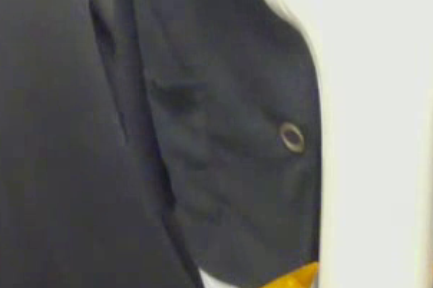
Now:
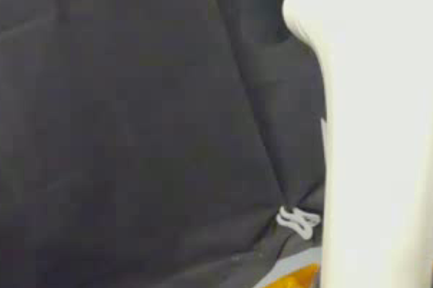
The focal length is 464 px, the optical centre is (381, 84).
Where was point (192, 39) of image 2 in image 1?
[112, 184]
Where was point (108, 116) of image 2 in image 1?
[46, 246]
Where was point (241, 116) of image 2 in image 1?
[159, 249]
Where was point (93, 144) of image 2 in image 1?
[36, 267]
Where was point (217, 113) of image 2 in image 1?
[137, 247]
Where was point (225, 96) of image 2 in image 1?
[144, 232]
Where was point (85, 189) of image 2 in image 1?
out of view
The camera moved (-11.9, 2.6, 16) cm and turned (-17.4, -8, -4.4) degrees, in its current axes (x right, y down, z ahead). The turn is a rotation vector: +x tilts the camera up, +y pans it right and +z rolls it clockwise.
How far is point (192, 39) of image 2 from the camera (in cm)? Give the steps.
Same point in image 1: (112, 184)
Lens distortion: too large to triangulate
Depth by eye ≈ 84.5 cm
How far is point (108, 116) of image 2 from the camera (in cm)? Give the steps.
Same point in image 1: (46, 246)
Lens distortion: too large to triangulate
Depth by eye ≈ 73.1 cm
